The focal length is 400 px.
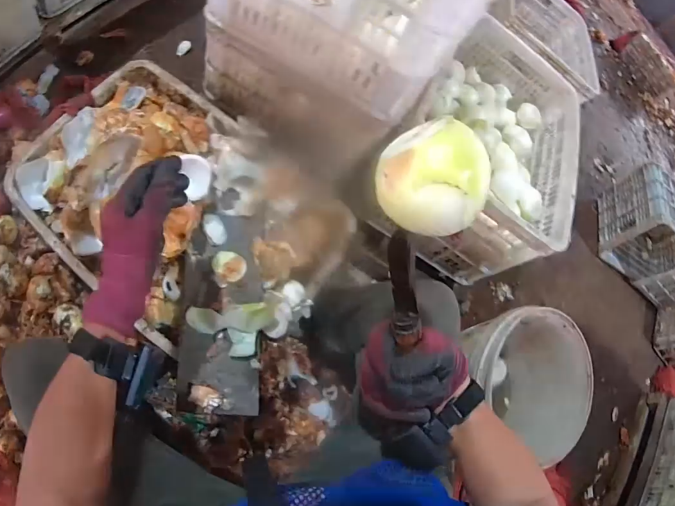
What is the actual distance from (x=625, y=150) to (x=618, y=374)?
3.636ft

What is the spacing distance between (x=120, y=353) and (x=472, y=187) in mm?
314

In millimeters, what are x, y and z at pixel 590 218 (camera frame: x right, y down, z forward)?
(965, -113, 1274)

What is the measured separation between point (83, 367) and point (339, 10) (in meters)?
0.454

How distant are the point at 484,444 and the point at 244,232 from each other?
0.421 metres

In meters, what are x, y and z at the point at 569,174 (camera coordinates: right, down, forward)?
(0.466, -0.148, 0.681)

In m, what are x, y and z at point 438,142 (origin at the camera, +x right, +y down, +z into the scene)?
(0.060, -0.065, 0.222)

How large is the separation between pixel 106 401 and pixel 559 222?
725mm

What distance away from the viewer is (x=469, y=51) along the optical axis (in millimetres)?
838

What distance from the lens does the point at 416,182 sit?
0.221 m

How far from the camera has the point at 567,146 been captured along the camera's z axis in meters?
0.731

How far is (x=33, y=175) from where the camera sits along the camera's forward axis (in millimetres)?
474

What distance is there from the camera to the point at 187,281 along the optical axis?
0.506 metres

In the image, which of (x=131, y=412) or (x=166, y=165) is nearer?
(x=166, y=165)

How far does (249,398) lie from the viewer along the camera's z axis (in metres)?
0.491

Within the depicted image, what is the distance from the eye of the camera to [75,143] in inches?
20.20

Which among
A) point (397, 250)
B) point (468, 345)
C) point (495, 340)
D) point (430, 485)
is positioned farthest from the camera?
point (468, 345)

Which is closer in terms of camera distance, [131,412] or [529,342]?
[131,412]

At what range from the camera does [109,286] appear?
12.03 inches

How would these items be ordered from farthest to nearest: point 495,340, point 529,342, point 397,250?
point 529,342 > point 495,340 > point 397,250

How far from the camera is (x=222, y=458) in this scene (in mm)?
724

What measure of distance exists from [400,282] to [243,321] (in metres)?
0.274

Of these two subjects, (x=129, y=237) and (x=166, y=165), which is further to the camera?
(x=166, y=165)
